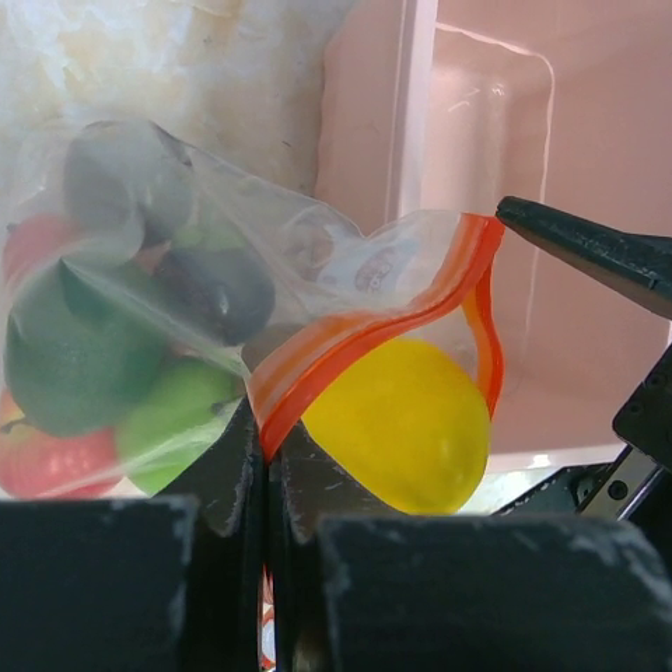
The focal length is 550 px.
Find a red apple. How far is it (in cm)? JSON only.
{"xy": [39, 237], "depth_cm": 31.6}
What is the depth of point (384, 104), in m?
0.274
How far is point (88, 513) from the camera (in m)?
0.034
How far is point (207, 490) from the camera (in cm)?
8.4
